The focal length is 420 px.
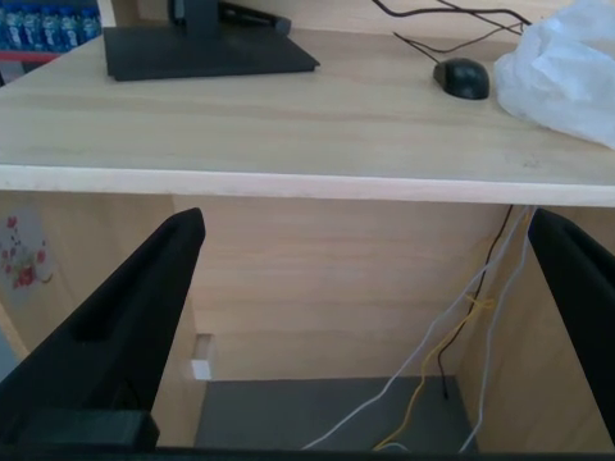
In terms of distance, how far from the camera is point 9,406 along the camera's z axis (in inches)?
2.71

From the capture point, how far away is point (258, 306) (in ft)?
3.390

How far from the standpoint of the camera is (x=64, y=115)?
353 millimetres

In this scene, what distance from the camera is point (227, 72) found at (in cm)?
45.3

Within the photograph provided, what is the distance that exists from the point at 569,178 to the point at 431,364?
961 millimetres

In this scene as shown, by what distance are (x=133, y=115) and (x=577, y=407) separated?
2.728 feet

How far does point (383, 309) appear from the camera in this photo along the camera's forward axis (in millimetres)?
1049

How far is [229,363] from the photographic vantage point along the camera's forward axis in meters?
1.170

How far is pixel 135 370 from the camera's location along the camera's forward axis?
87mm

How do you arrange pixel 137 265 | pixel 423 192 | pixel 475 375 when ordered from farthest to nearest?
1. pixel 475 375
2. pixel 423 192
3. pixel 137 265

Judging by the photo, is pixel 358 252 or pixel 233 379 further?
pixel 233 379

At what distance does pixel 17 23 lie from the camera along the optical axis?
129.4 centimetres

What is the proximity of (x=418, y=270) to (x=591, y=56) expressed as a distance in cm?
70.1

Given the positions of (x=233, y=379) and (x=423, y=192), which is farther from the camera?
(x=233, y=379)

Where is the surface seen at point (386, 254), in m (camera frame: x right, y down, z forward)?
(0.179, 0.054, 0.938)

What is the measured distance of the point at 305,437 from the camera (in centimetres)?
109.3

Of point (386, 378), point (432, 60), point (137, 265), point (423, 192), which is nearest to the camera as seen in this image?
point (137, 265)

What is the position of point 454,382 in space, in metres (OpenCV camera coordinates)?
(0.427, 0.442, 1.177)

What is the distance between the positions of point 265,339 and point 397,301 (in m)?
0.364

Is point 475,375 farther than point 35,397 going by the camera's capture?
Yes

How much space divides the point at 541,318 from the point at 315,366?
2.053 ft

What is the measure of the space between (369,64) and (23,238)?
443mm

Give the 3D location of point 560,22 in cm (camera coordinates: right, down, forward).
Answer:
(23.7, -19.5, 37.3)
